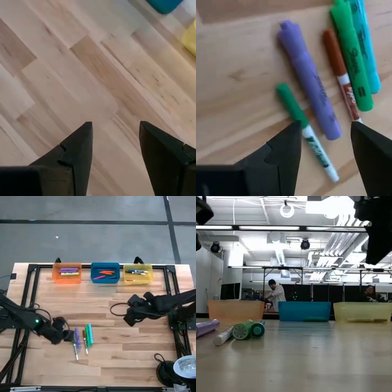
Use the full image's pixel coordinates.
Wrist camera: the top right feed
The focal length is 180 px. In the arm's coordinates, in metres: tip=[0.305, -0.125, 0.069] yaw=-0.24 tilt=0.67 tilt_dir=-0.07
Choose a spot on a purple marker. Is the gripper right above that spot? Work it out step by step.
Purple marker: at (309, 86)
Spot straight below the gripper: (280, 107)
Offset right in the image ≈ 0.023 m
Offset up in the image ≈ 0.018 m
Image right, in the arm's axes = (cos(yaw), sin(yaw)) = (cos(-0.24), sin(-0.24)) = (0.971, -0.238)
Image up, in the arm's axes = (-sin(yaw), cos(yaw)) = (0.238, 0.971)
Move = offset right × image right + offset up × image up = 0.023 × (0.971, -0.238) + 0.018 × (0.238, 0.971) = (0.027, 0.012) m
New position = tip + move = (0.305, -0.125) + (0.027, 0.012) = (0.332, -0.113) m
Length of the move = √(0.027² + 0.012²) = 0.030 m
Lined up (within 0.02 m)? 0.030 ≥ 0.02, so no
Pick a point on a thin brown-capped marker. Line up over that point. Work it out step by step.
Thin brown-capped marker: at (340, 73)
Spot straight below the gripper: (280, 107)
Offset right in the image ≈ 0.063 m
Offset up in the image ≈ 0.028 m
Image right, in the arm's axes = (cos(yaw), sin(yaw)) = (cos(-0.24), sin(-0.24)) = (0.971, -0.238)
Image up, in the arm's axes = (-sin(yaw), cos(yaw)) = (0.238, 0.971)
Move = offset right × image right + offset up × image up = 0.063 × (0.971, -0.238) + 0.028 × (0.238, 0.971) = (0.068, 0.012) m
New position = tip + move = (0.305, -0.125) + (0.068, 0.012) = (0.373, -0.113) m
Length of the move = √(0.068² + 0.012²) = 0.069 m
Lined up to begin with (within 0.02 m)? 0.069 ≥ 0.02, so no
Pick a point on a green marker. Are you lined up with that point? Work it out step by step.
Green marker: at (352, 54)
Spot straight below the gripper: (280, 107)
Offset right in the image ≈ 0.070 m
Offset up in the image ≈ 0.046 m
Image right, in the arm's axes = (cos(yaw), sin(yaw)) = (cos(-0.24), sin(-0.24)) = (0.971, -0.238)
Image up, in the arm's axes = (-sin(yaw), cos(yaw)) = (0.238, 0.971)
Move = offset right × image right + offset up × image up = 0.070 × (0.971, -0.238) + 0.046 × (0.238, 0.971) = (0.079, 0.028) m
New position = tip + move = (0.305, -0.125) + (0.079, 0.028) = (0.384, -0.097) m
Length of the move = √(0.079² + 0.028²) = 0.084 m
Lined up (within 0.02 m)? 0.084 ≥ 0.02, so no
